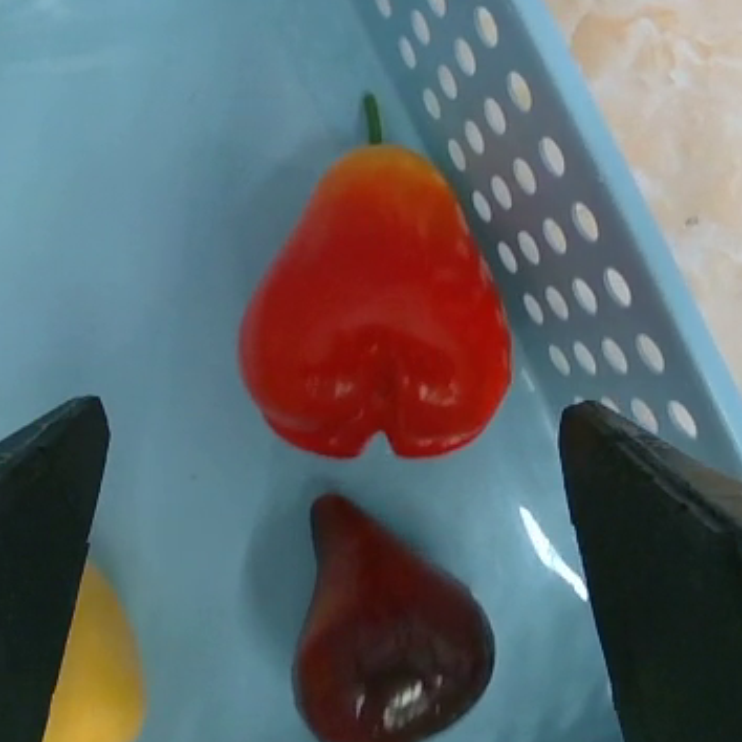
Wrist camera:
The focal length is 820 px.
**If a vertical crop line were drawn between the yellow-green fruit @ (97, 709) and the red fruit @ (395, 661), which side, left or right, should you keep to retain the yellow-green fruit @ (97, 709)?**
left

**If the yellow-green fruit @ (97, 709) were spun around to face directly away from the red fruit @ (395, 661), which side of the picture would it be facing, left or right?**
left

